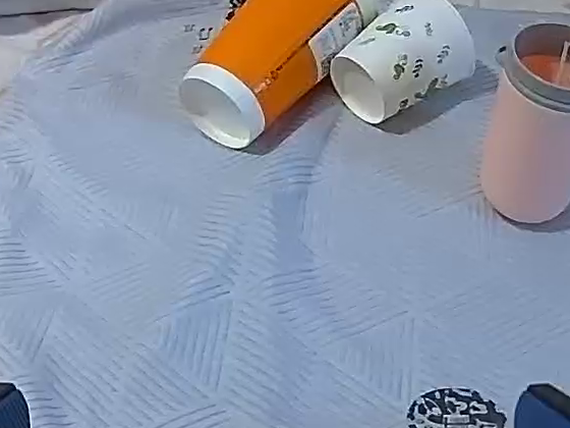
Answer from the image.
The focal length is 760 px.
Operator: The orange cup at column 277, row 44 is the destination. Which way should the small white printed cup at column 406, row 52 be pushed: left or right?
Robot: left
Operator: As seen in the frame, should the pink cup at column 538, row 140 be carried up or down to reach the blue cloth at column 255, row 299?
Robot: down
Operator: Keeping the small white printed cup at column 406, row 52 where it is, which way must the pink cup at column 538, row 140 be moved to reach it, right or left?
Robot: left
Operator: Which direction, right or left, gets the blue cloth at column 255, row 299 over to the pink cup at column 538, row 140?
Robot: right
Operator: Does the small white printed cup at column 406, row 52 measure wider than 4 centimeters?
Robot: yes
